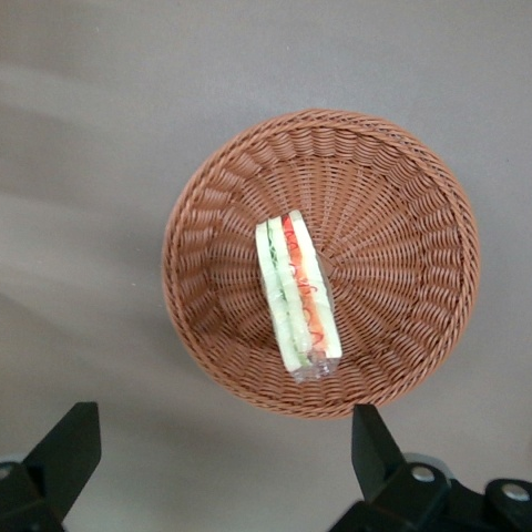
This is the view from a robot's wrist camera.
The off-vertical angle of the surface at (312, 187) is 85°.
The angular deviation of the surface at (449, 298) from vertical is 25°.
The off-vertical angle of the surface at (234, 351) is 32°.
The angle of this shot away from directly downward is 11°.
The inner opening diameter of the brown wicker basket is 0.273 m.
